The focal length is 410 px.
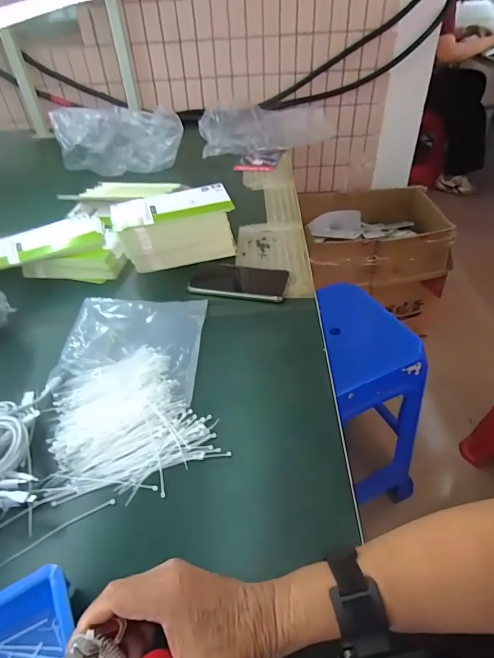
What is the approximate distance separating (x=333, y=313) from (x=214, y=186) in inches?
14.85

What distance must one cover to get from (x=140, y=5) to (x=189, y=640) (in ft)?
4.235

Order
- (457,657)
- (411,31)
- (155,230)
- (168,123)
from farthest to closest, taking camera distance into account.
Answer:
(411,31)
(168,123)
(155,230)
(457,657)

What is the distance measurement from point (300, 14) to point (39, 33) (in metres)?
0.673

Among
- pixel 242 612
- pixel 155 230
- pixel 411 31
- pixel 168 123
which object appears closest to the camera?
pixel 242 612

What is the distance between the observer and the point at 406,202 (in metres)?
1.482

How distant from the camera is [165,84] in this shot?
1178mm

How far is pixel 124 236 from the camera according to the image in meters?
0.637

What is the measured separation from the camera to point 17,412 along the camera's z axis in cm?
49.4

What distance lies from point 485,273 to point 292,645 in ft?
8.174

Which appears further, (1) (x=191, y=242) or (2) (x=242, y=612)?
(1) (x=191, y=242)

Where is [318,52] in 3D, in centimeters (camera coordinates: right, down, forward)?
(19.9, -77.3, 115.1)

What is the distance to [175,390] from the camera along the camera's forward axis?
1.730 ft

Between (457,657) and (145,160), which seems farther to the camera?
(145,160)

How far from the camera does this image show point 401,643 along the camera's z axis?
305mm

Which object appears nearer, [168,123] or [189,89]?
[168,123]

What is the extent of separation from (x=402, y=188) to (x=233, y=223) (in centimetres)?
89.8

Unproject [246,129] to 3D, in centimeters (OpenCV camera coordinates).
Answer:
(-0.2, -51.7, 106.5)

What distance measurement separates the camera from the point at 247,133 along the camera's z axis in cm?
105.5

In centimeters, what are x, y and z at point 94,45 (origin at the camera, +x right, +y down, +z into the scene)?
(-40.5, -75.2, 109.4)

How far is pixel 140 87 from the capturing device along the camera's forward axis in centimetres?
117.1

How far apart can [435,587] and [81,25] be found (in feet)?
4.417

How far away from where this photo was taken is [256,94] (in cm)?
121.8
